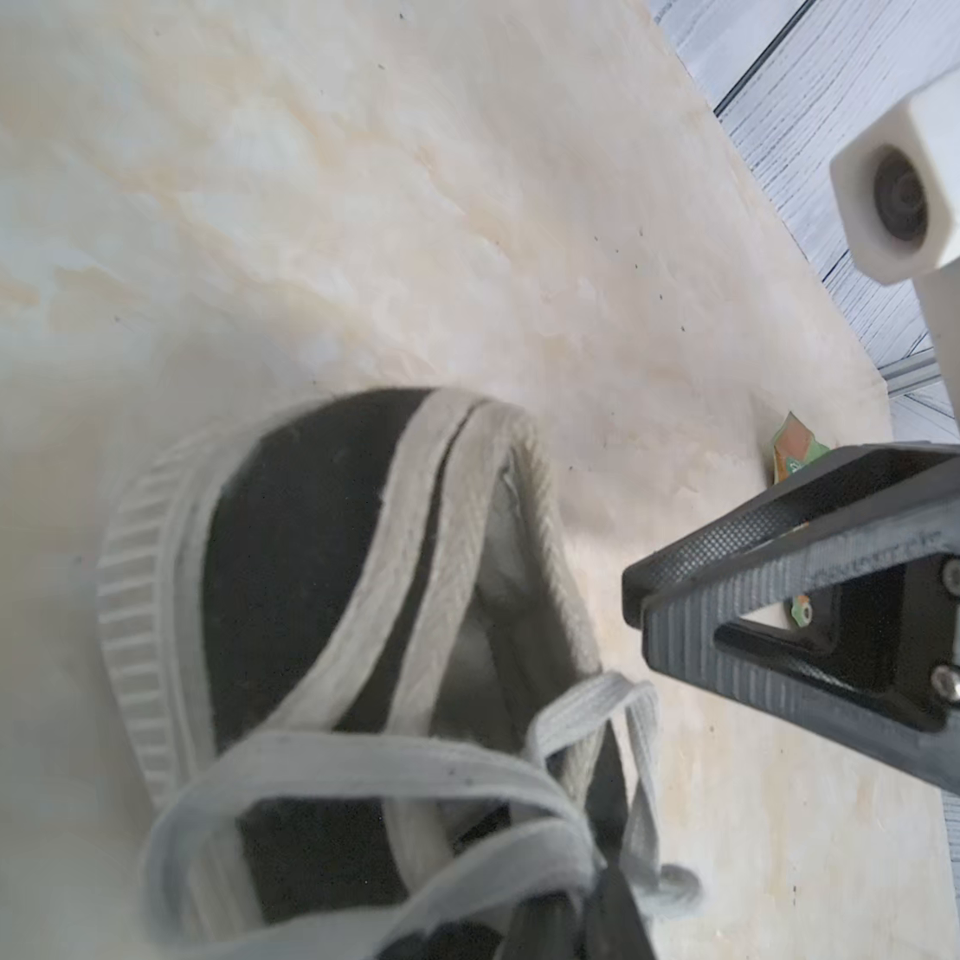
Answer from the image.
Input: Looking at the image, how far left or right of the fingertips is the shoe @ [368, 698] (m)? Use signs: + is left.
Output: 0.026
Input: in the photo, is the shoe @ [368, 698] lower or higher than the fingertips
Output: higher
